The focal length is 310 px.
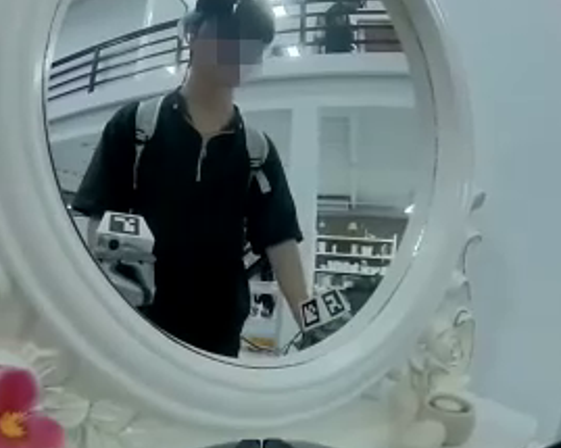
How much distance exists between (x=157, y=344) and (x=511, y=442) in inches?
17.31

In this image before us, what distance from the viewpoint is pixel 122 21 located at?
11.749ft

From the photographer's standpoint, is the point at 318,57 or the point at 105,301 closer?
the point at 105,301

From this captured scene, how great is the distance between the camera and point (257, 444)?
8.7 cm

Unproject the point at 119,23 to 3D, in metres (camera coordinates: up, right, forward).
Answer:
(2.657, -1.970, 3.580)

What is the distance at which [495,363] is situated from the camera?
1.888ft

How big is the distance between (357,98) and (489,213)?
2.448 m

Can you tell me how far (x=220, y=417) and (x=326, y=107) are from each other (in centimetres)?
293.4

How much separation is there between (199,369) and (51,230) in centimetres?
15.0

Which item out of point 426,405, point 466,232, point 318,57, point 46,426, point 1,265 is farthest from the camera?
point 318,57

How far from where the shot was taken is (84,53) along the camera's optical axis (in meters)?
3.608

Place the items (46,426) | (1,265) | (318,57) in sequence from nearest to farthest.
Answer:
1. (46,426)
2. (1,265)
3. (318,57)

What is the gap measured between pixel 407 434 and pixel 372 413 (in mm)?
54

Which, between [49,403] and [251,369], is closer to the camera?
[49,403]

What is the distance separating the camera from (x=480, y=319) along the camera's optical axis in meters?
0.589

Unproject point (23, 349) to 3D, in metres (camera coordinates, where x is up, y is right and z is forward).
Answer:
(-0.078, -0.175, 0.164)

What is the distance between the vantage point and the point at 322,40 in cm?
286.3

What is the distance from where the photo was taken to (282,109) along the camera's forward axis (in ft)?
9.608

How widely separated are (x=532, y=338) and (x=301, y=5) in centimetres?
335.0

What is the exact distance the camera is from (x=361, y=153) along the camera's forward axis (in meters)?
2.776

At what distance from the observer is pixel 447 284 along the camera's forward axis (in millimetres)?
383

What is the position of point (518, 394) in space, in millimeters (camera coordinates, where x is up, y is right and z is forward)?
(-363, 560, 562)

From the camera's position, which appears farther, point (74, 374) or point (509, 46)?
point (509, 46)
